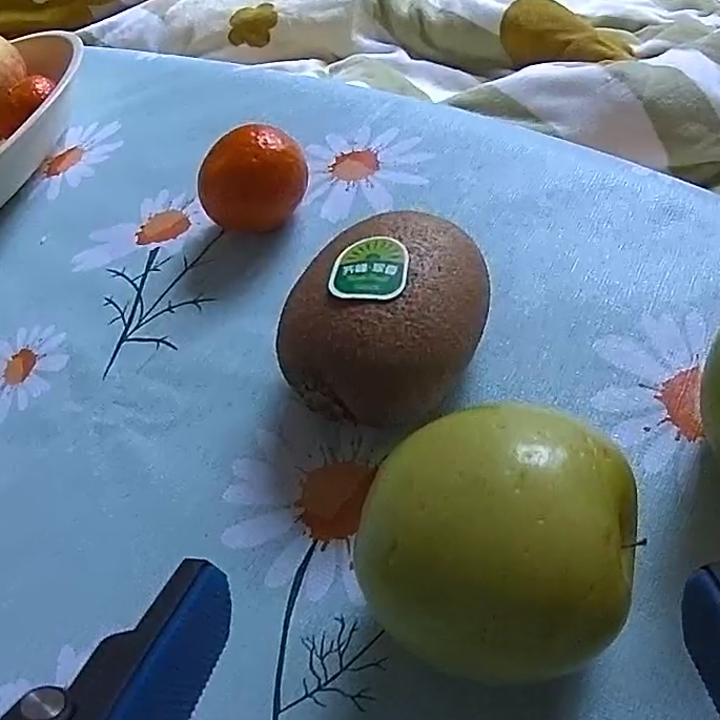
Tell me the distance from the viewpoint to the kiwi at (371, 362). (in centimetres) About 14 centimetres.
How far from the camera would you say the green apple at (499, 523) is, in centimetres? Close to 10 centimetres.
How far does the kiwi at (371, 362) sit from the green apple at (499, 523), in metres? About 0.06 metres apart.
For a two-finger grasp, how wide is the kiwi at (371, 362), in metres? 0.05 metres or so.
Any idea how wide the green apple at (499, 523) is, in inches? 2 inches wide.
